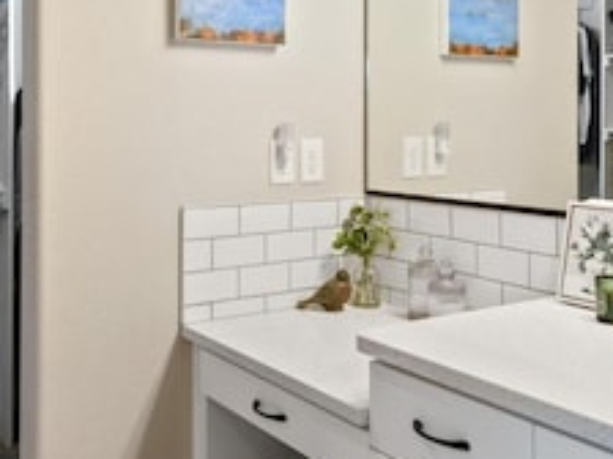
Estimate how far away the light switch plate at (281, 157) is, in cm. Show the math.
Opposite edges: (282, 123), (282, 184)
True size ~ 15.8 cm
Apparent size = 184 - 123 = 61 px
Focal length ~ 810 px
Depth = focal length * true size / apparent size = 810 * 15.8 / 61 = 209.8 cm
